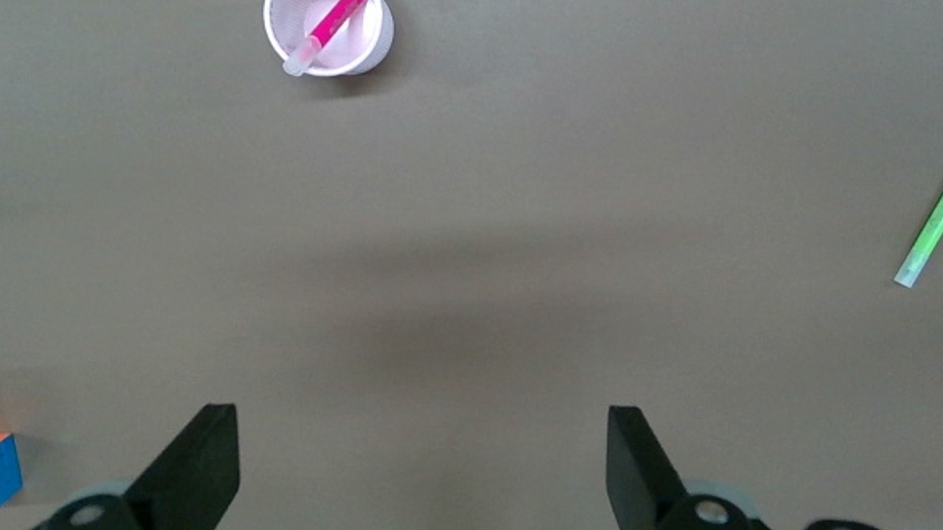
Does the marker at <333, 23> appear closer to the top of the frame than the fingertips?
yes
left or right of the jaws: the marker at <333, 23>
left
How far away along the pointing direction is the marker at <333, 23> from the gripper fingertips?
35.1 centimeters
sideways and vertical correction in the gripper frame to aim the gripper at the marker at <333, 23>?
left 9.6 centimeters / up 16.0 centimeters
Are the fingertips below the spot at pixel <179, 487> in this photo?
no
